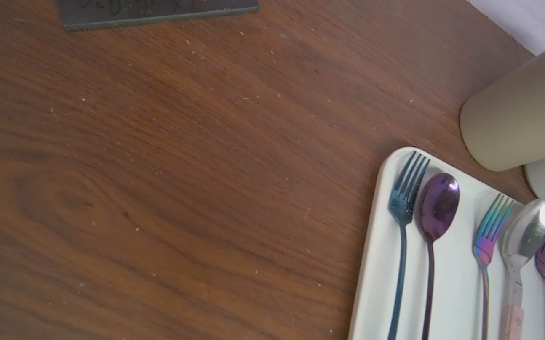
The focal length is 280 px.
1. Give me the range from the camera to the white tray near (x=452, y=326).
0.244 metres or so.
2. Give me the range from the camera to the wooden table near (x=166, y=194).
0.197 metres or so.
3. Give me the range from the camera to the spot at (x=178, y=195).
0.200 metres or so.
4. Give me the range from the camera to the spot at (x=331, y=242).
0.231 metres or so.
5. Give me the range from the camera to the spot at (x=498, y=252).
0.285 metres or so.
